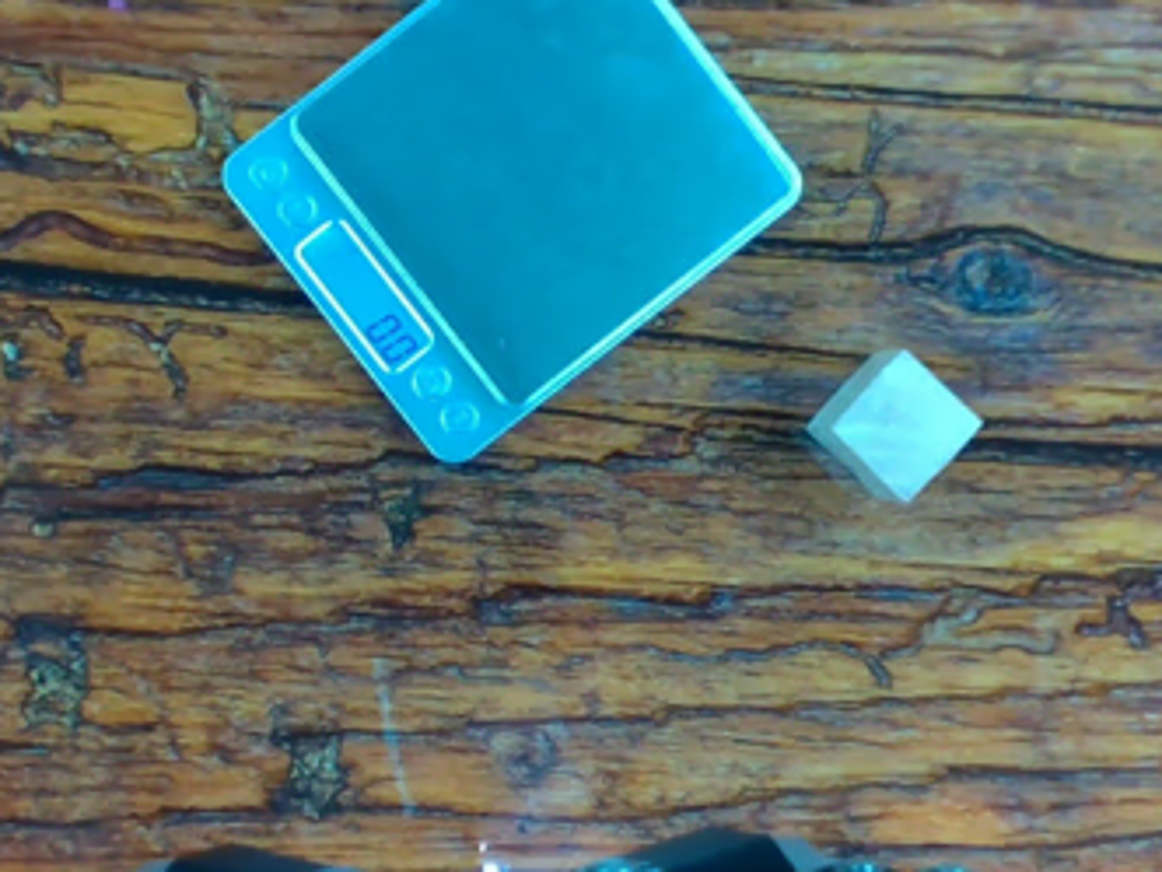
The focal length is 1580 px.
**Question:** Could you tell me how far apart the scale at (530, 166) and the block at (897, 425) really are? Report lengths in mm. No need to be exact. Write numbers in words.
**Answer:** One hundred twenty millimetres.

**Question:** To pick up the block at (897, 425), how wide is it across? Report lengths in mm. No need to be exact. Write numbers in words.
**Answer:** Thirty-four millimetres.

**Question:** How wide is the scale at (530, 166), so I know how far to open the claw? Report lengths in mm. No need to be exact. Write numbers in words.
**Answer:** One hundred twenty-five millimetres.

